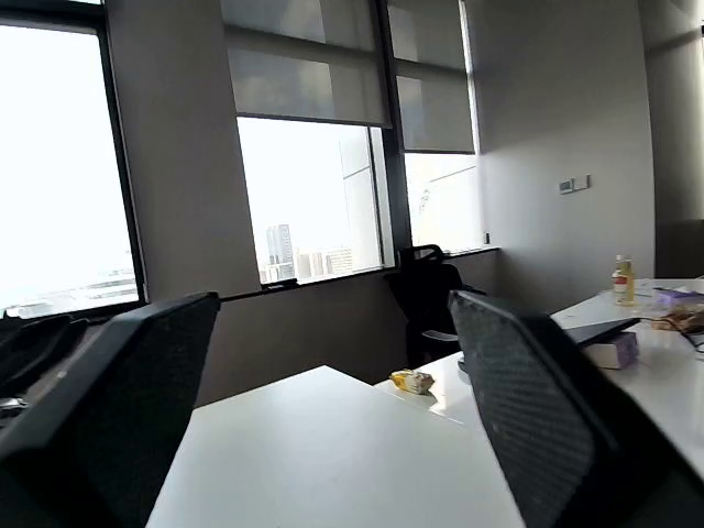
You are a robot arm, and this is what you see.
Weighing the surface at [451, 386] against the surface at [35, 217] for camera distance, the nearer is the surface at [451, 386].
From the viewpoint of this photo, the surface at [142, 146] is one hundred thirty-eight centimetres away.
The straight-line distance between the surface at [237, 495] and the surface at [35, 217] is one hundred forty centimetres.
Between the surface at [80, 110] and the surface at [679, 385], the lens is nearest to the surface at [679, 385].
